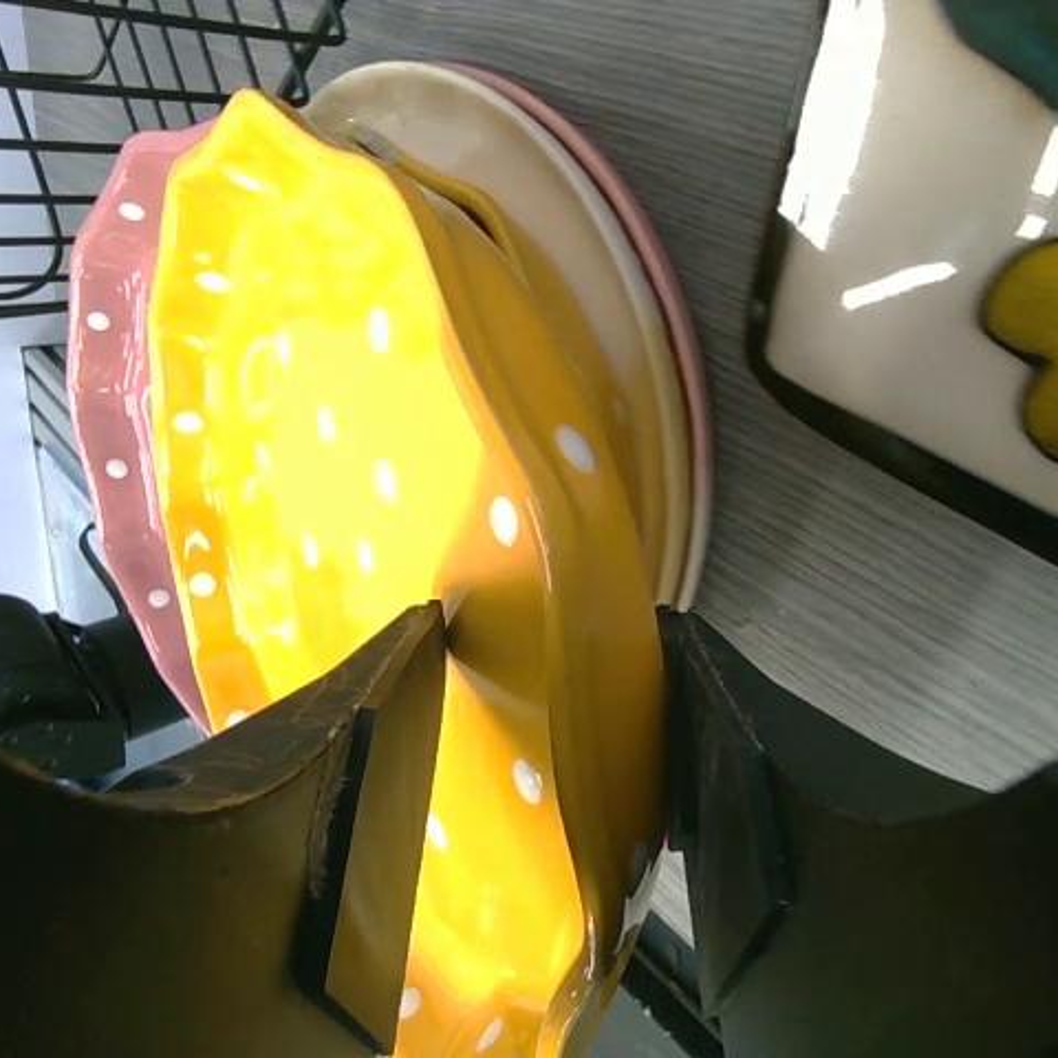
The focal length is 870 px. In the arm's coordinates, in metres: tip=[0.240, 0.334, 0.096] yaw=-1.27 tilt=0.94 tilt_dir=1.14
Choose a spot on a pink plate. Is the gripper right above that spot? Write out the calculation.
Pink plate: at (115, 247)
Going straight down, the gripper lands at: (551, 632)
Offset right in the image ~ -0.158 m
Offset up in the image ~ 0.064 m
Image right, in the arm's axes = (cos(yaw), sin(yaw)) = (cos(-1.27), sin(-1.27)) = (0.296, -0.955)
Image up, in the arm's axes = (-sin(yaw), cos(yaw)) = (0.955, 0.296)
Move = offset right * image right + offset up * image up = -0.158 * (0.296, -0.955) + 0.064 * (0.955, 0.296) = (0.014, 0.170) m
Target = tip + move = (0.240, 0.334) + (0.014, 0.170) = (0.254, 0.504) m
Distance to move = sqrt(0.014**2 + 0.170**2) = 0.171 m
Lined up (within 0.02 m)? 0.171 >= 0.02, so no
